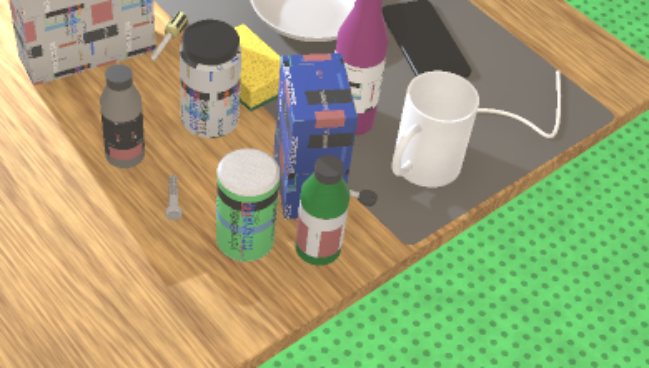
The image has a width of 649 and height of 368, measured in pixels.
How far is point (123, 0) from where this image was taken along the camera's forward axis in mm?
1312

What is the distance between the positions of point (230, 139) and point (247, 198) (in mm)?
221

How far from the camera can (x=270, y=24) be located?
139.8 centimetres

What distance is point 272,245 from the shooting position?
3.922ft

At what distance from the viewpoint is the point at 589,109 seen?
1.399m

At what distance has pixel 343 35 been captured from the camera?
1230mm

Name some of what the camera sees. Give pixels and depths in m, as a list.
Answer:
- phone (425,39): 1.448 m
- bottle (323,212): 1.124 m

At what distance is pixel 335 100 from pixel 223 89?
0.559ft

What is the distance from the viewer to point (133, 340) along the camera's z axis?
1110mm

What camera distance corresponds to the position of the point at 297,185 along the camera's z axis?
3.904 feet

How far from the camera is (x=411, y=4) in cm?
149.4

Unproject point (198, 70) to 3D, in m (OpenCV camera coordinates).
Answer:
(-0.144, -0.129, 1.217)

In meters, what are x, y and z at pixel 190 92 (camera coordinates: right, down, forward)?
(-0.158, -0.108, 1.250)
